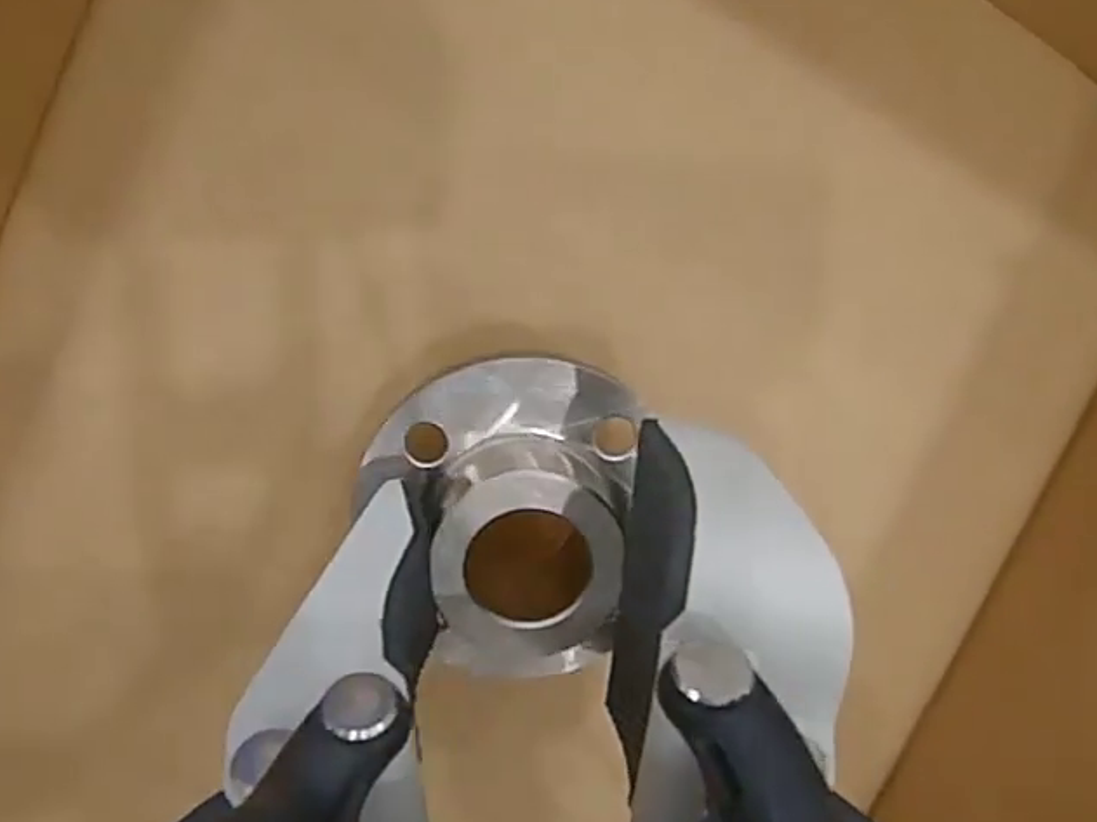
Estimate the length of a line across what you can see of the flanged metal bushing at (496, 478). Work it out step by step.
Physical span ≈ 5.4 cm
Endpoints: (471, 671), (513, 358)
Apparent span = sqrt((513 - 471)^2 + (671 - 358)^2) = 316 px
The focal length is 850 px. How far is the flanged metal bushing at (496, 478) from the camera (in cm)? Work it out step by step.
Depth = focal length * physical span / apparent span = 850 * 5.4 / 316 = 14.5 cm
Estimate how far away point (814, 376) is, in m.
0.159
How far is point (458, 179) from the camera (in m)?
0.144
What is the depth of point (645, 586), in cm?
10.3
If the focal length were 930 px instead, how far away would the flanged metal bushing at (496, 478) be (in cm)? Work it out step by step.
Depth = focal length * physical span / apparent span = 930 * 5.4 / 316 = 15.9 cm
